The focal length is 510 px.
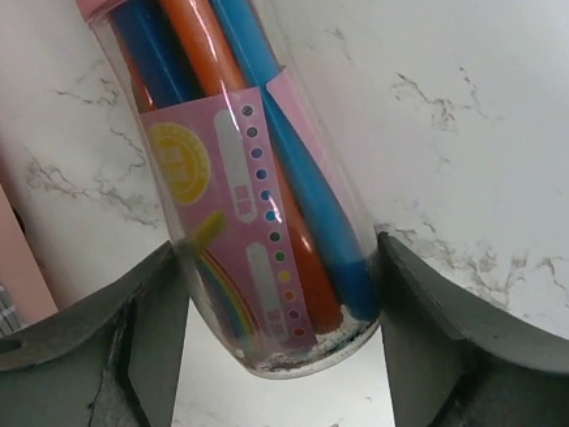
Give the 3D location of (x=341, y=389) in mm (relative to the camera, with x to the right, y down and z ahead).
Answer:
(20, 61, 182)

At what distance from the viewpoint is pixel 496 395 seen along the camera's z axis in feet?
0.211

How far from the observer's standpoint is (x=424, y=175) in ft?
0.457

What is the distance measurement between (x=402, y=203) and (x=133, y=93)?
0.078 metres

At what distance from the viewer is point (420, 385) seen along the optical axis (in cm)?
10.2

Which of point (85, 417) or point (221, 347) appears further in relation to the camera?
point (221, 347)

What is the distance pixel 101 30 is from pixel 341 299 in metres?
0.083

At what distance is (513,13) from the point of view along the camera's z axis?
0.116 m

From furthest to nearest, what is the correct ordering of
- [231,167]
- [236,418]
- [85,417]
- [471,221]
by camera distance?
[236,418] > [471,221] > [231,167] > [85,417]

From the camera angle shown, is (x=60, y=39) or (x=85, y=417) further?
(x=60, y=39)

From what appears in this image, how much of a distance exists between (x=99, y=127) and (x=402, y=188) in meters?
0.099

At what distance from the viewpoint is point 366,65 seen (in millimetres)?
132

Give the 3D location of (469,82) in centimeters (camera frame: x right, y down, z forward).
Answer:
(4.6, -3.3, 12.6)

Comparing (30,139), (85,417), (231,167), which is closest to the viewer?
(85,417)

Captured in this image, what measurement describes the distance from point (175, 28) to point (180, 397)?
15.6 centimetres

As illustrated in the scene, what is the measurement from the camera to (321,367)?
130 mm

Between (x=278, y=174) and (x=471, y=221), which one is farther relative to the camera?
(x=471, y=221)

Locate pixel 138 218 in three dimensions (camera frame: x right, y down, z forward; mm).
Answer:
(-50, 2, 178)

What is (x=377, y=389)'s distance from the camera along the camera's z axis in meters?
0.177

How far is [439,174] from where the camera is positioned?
0.453ft

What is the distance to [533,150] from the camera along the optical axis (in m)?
0.128

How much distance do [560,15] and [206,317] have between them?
11.2 cm
